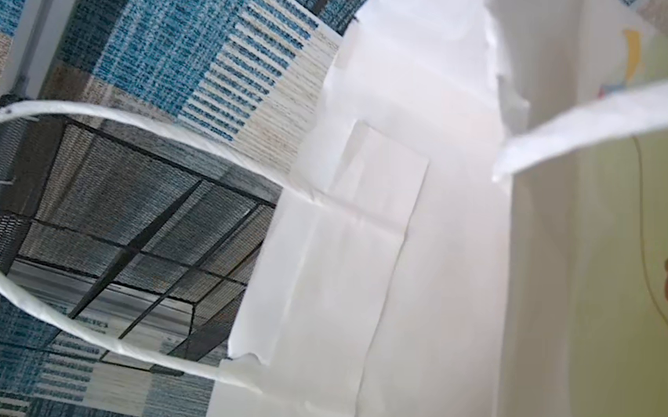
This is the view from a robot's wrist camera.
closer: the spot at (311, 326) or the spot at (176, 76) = The spot at (311, 326).
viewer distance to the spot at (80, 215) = 34 inches.
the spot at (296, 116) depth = 27 inches.
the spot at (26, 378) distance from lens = 36 inches.
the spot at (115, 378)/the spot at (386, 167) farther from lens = The spot at (115, 378).
